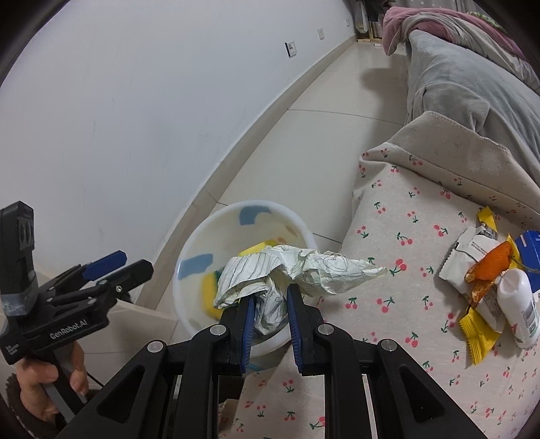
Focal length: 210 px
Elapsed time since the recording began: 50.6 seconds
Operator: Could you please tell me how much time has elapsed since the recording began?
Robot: 50.6 seconds
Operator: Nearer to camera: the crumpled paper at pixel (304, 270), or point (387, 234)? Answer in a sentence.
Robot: That's the crumpled paper at pixel (304, 270).
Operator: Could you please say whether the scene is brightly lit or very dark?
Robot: The scene is well lit, with fairly soft, even light.
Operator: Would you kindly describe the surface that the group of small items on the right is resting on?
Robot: They are resting on a pale cloth with a small red print.
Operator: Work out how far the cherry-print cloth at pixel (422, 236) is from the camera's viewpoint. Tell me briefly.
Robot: 16.5cm.
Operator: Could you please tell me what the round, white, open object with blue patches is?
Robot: A bowl or basin
